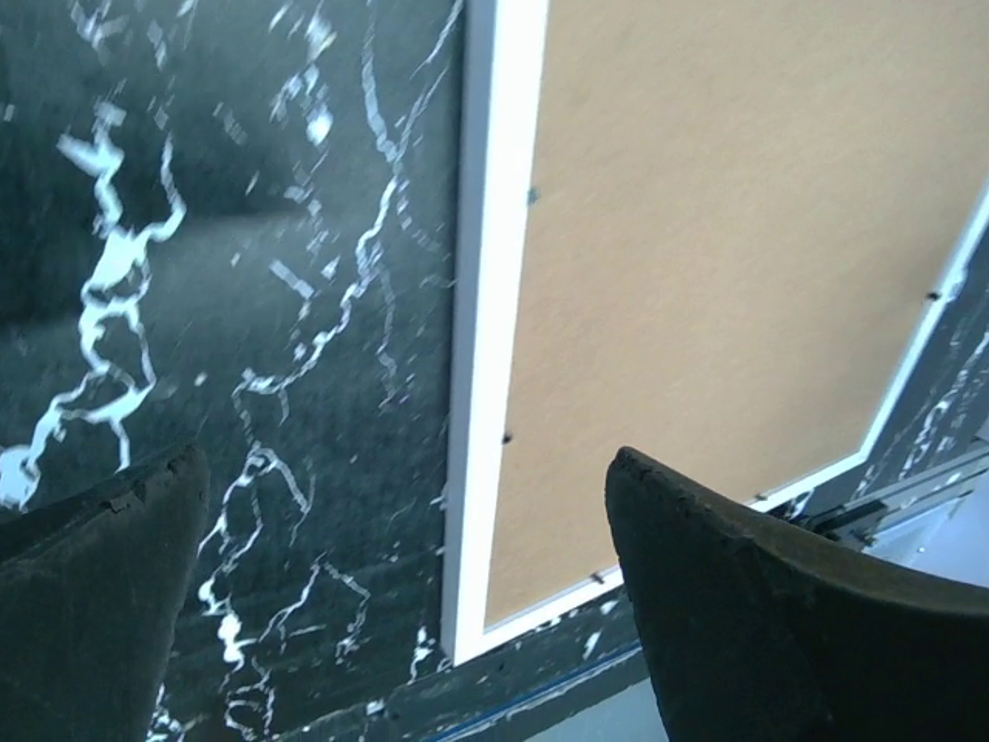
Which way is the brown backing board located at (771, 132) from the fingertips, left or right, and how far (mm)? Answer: Right: 139 mm.
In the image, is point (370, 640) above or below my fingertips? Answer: Below.
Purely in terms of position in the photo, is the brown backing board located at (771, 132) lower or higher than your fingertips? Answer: Higher.
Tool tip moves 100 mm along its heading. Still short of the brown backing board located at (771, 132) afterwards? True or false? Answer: True.
